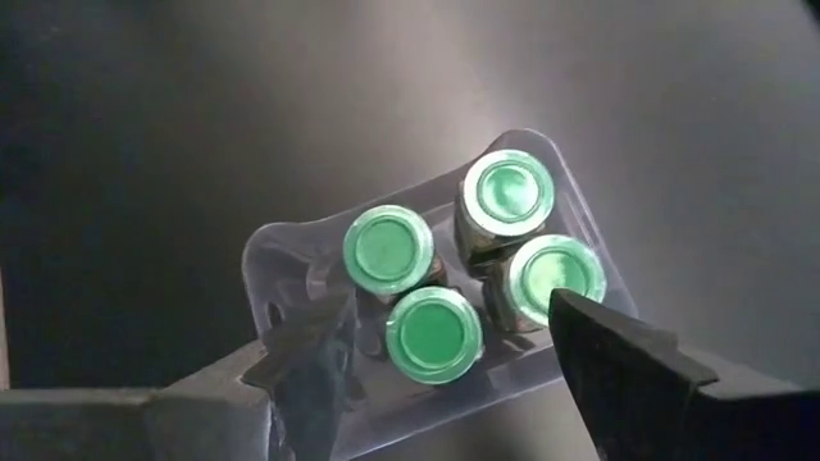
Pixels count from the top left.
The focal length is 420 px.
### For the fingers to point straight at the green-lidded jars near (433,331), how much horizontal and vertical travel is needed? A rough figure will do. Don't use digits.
Two millimetres to the left, then fifty-four millimetres down.

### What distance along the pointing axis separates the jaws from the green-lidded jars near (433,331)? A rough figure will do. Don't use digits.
Sixty-eight millimetres.

